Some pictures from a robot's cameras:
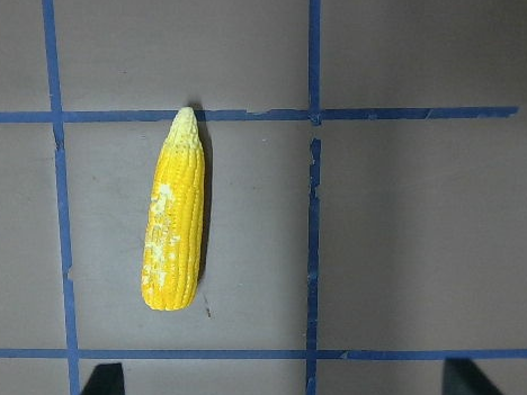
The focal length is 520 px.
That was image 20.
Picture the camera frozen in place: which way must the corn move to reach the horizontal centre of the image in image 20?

right

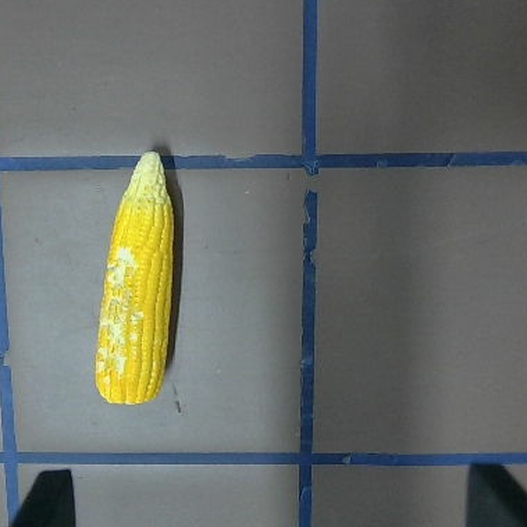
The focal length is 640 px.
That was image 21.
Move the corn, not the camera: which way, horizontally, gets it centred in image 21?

right

